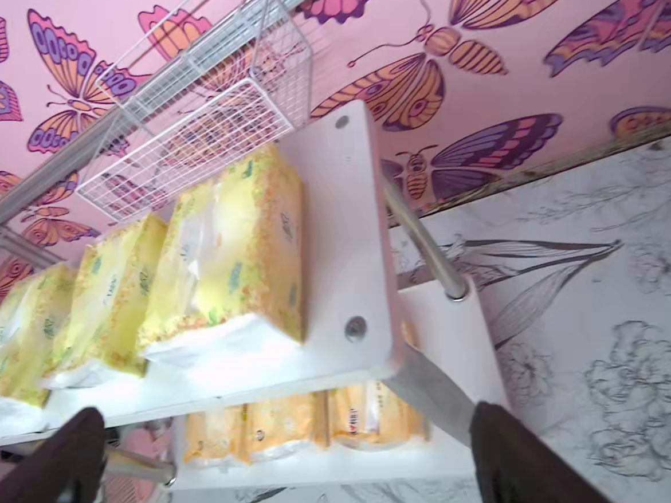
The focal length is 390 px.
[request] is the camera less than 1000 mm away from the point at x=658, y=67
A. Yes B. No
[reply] A.
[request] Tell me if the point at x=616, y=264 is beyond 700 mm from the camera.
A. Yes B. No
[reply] B.
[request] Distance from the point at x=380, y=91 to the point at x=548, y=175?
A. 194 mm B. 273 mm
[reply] B.
